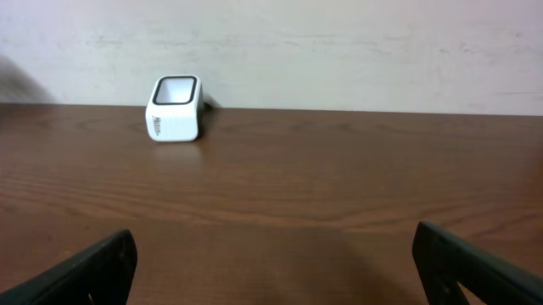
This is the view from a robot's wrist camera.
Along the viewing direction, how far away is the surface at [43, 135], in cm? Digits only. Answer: 51.5
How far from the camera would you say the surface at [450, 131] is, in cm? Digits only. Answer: 51.1
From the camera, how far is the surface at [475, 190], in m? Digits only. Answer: 0.371
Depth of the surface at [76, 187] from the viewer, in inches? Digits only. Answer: 15.1
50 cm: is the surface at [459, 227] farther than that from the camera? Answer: no
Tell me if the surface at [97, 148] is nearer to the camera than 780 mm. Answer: yes
